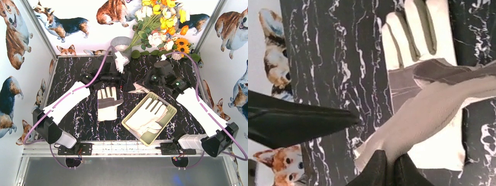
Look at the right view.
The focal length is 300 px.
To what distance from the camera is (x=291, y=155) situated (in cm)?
84.8

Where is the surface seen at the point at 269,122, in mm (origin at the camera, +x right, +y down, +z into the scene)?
(-65, 19, 195)

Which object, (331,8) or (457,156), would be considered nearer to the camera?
(457,156)

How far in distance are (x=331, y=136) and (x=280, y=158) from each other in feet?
0.770

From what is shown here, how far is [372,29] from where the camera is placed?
53.0cm

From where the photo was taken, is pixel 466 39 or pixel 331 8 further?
pixel 331 8

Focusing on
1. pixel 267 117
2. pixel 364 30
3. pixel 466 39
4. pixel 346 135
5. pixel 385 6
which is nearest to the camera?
pixel 267 117

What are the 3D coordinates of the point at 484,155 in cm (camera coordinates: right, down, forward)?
(15.4, 8.4, 39.1)

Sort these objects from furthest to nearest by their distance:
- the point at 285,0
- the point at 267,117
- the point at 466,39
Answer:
the point at 285,0, the point at 466,39, the point at 267,117

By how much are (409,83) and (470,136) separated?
126 millimetres

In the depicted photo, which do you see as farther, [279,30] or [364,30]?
[279,30]

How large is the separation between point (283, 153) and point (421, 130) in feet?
2.493

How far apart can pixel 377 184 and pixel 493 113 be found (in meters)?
0.320

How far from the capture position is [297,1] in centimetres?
71.1

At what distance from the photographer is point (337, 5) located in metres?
0.597

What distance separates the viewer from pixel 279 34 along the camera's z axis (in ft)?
2.760

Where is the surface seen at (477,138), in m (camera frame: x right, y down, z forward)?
(0.145, 0.062, 0.398)

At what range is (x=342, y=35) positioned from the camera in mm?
596

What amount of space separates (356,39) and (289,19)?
0.845 feet

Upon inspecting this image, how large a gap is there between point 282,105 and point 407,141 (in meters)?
0.093

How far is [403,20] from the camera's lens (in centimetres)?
45.6

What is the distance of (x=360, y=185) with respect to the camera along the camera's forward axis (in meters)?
0.095

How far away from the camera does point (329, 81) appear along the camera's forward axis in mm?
651
